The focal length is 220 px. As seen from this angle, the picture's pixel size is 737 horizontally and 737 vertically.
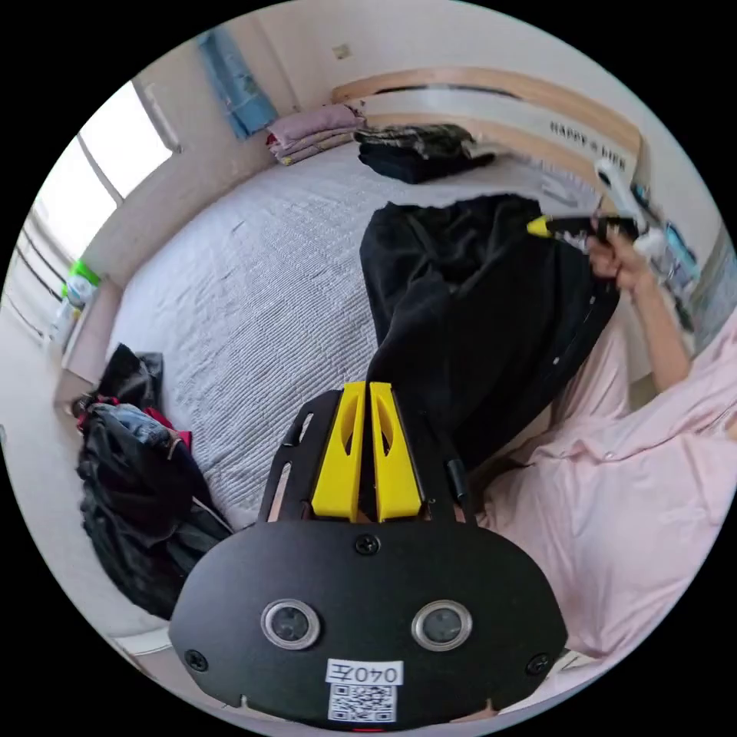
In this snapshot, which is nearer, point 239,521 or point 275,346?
point 239,521

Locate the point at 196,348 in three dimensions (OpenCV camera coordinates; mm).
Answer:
(-533, -77, 519)

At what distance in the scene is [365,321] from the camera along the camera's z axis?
0.444m

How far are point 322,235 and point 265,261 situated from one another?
0.211 meters

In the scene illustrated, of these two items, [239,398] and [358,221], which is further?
[358,221]

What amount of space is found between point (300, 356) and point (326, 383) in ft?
0.291

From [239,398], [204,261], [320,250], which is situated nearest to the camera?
[239,398]

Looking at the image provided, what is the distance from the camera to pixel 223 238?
2.644ft

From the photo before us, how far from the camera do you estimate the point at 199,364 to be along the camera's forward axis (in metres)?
0.490

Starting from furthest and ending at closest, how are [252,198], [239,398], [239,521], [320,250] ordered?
[252,198]
[320,250]
[239,398]
[239,521]

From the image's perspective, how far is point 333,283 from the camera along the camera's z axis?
50.3cm

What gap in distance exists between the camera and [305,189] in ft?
2.711

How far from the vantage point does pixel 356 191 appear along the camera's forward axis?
70.9 centimetres

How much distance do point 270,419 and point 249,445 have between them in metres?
0.072

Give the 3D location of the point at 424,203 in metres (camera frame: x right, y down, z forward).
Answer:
(0.176, -0.590, 0.596)

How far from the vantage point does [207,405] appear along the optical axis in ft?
1.415

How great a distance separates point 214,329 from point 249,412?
1.075 feet

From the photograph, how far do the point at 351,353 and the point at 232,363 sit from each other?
30.8 centimetres

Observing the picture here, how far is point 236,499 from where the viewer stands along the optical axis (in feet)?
1.117

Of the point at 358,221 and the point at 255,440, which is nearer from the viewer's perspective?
the point at 255,440

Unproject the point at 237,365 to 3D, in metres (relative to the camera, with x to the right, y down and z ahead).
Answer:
(-0.328, -0.022, 0.460)

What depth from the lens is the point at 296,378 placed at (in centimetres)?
41.8

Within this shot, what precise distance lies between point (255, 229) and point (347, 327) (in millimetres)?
777
